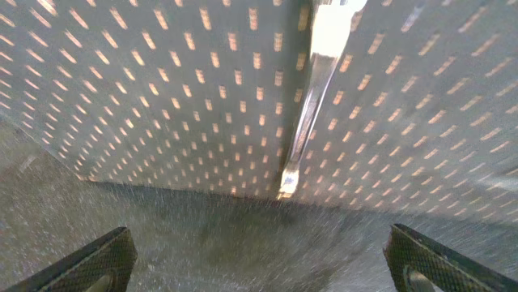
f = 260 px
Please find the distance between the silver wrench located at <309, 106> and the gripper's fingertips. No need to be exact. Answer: 11 cm.
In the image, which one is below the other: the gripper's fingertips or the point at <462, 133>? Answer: The gripper's fingertips.
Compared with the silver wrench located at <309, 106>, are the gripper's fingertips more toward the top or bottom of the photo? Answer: Bottom.
